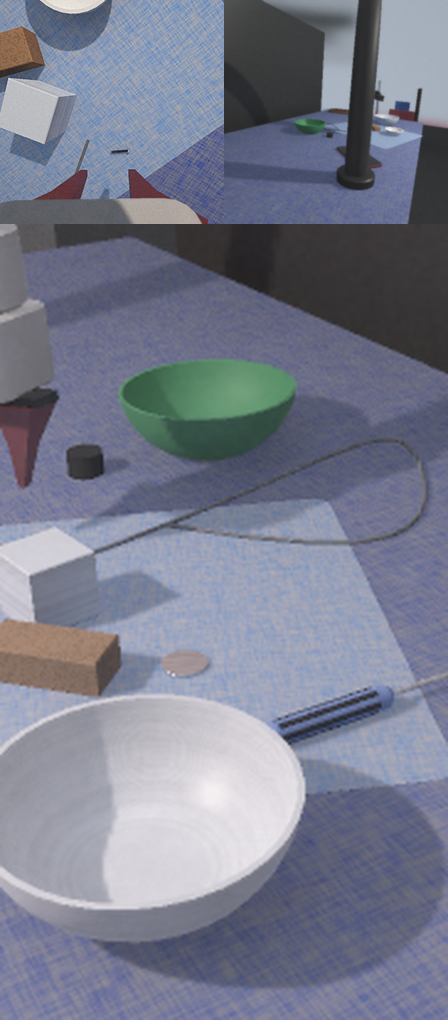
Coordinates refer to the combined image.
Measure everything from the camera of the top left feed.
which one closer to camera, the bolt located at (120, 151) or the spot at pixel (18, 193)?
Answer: In the depth comparison of the bolt located at (120, 151) and the spot at pixel (18, 193), the closer one is the bolt located at (120, 151).
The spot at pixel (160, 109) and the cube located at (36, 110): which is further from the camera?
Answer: As for the spot at pixel (160, 109) and the cube located at (36, 110), the farther away is the spot at pixel (160, 109).
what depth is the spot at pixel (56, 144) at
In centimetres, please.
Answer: The distance between the lens and the spot at pixel (56, 144) is 17.1 cm.
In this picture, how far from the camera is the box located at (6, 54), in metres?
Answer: Along the camera's viewing axis, the box located at (6, 54) is 0.141 m out.
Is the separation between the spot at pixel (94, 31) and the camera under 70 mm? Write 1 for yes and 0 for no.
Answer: 0
